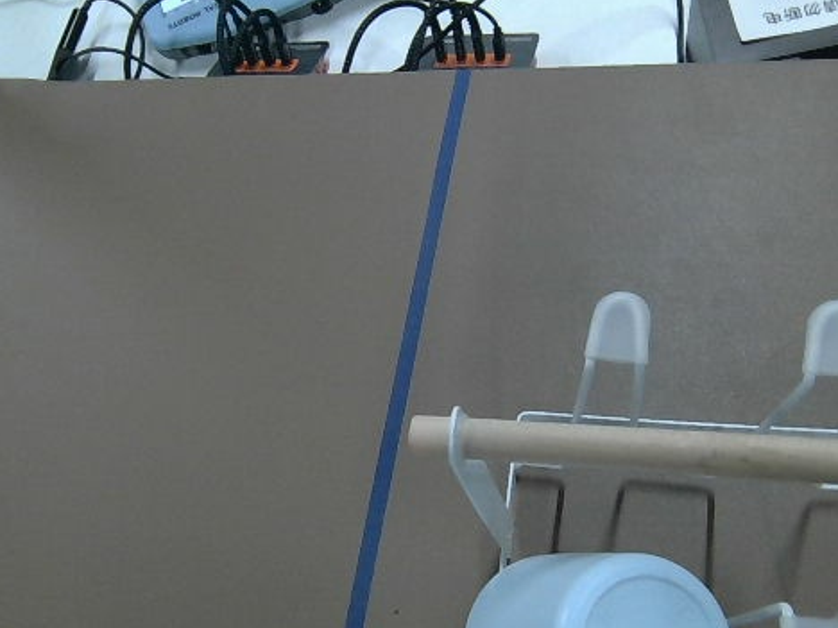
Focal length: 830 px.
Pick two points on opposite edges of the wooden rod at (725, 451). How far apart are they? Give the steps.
Actual size ≈ 1.3 cm
Opposite edges: (724, 475), (726, 432)
Size in the image = √((726 - 724)² + (475 - 432)²) = 43 px
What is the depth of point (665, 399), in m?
0.43
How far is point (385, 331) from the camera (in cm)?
47.9
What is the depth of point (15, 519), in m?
0.49
